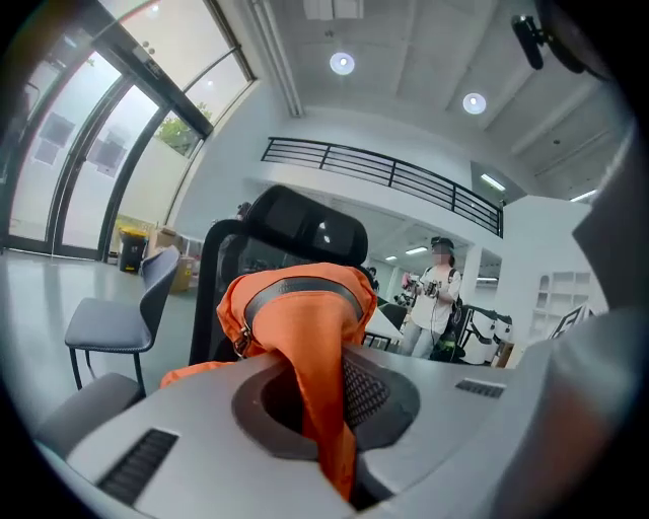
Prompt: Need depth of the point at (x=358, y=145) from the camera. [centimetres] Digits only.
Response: 288.0

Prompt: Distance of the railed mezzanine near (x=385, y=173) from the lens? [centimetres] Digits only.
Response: 277.1

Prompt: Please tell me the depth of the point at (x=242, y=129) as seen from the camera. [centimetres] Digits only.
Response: 230.5

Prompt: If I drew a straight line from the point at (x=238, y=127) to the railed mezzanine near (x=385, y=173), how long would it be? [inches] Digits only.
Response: 121.9

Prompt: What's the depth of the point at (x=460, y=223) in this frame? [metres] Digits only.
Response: 2.372

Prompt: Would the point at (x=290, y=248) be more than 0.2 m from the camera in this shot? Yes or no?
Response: yes

